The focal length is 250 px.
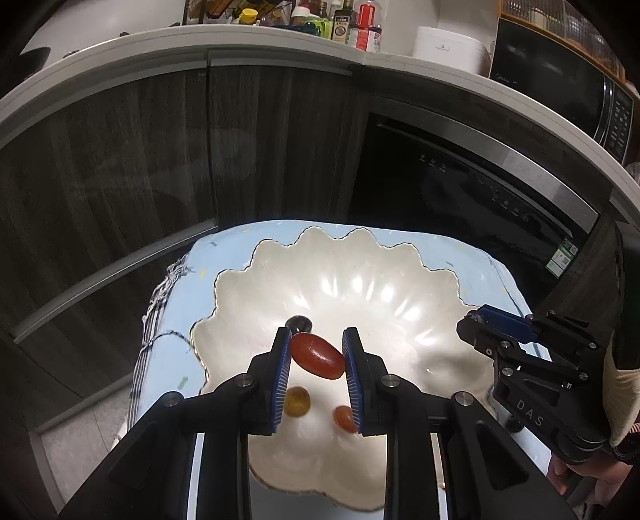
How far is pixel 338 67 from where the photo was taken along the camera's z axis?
415 millimetres

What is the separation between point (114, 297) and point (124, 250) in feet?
0.360

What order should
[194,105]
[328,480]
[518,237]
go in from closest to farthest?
[328,480] < [194,105] < [518,237]

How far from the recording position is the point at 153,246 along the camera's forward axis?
1.315ft

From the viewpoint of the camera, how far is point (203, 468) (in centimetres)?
4.2

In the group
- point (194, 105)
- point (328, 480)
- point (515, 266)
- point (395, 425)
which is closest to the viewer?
point (395, 425)

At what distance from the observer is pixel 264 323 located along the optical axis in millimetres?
243

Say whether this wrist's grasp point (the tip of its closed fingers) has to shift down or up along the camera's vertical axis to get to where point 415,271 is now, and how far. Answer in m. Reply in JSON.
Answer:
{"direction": "up", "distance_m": 0.036}

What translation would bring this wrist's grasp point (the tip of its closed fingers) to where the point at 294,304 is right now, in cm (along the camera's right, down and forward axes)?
(-2.3, 0.1, 13.9)

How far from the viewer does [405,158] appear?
1.680ft

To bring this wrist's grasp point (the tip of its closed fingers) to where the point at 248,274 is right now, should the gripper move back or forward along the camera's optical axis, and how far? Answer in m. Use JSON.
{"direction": "forward", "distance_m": 0.109}

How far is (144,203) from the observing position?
339 mm

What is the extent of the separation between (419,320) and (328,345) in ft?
0.636

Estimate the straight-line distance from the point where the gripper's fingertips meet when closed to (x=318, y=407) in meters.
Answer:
0.111

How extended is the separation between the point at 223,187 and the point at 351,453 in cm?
47.6

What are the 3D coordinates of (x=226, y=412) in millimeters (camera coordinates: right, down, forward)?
(-27, 43, 63)

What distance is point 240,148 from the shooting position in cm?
41.4

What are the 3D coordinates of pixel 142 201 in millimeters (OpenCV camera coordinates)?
(-299, -122, 335)

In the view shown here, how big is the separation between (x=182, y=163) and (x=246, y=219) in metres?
0.216

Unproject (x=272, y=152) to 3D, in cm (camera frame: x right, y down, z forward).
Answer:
(-9.2, -25.4, 47.2)

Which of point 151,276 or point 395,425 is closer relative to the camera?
point 395,425

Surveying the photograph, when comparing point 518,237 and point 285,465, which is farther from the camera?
point 518,237

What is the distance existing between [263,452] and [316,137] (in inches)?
23.32

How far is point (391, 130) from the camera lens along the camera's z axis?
50.0 cm

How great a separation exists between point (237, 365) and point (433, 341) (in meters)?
0.213

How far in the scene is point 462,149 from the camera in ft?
1.308
